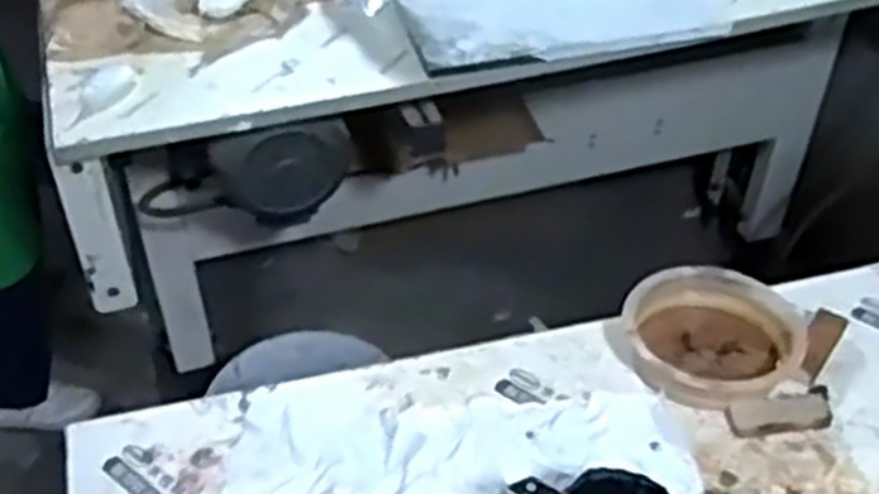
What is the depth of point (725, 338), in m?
0.743
